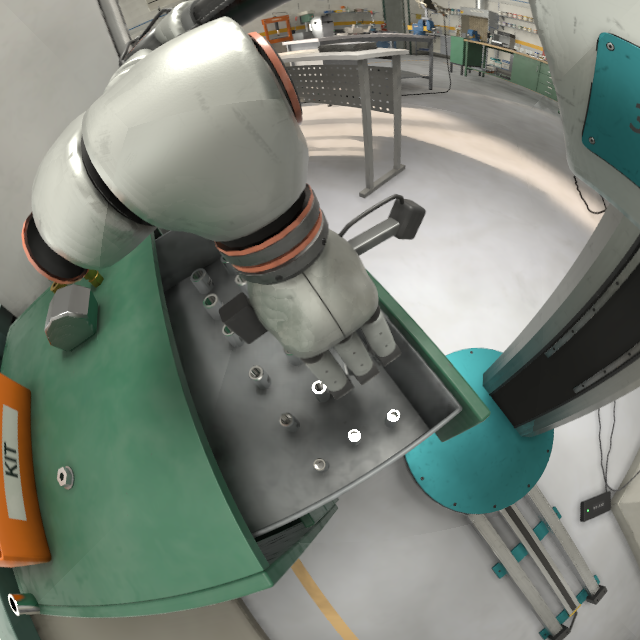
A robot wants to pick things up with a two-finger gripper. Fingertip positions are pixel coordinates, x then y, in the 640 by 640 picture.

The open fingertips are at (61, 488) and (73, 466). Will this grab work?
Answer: Yes

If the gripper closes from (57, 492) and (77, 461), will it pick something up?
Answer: Yes

